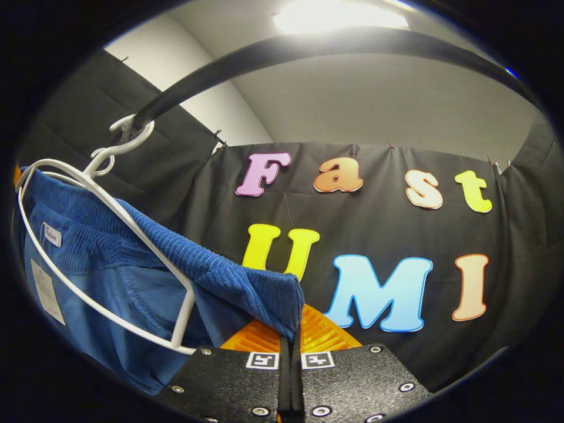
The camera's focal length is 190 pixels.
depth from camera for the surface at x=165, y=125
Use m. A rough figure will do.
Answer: About 0.95 metres.
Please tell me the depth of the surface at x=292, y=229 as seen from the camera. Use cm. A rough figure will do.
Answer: About 81 centimetres.
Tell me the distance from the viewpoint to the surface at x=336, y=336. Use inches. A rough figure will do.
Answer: About 3 inches.
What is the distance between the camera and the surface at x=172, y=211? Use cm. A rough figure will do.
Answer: About 98 centimetres.
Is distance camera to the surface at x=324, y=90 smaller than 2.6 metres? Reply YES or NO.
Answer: YES.
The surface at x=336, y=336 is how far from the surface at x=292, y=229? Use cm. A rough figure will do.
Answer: About 73 centimetres.
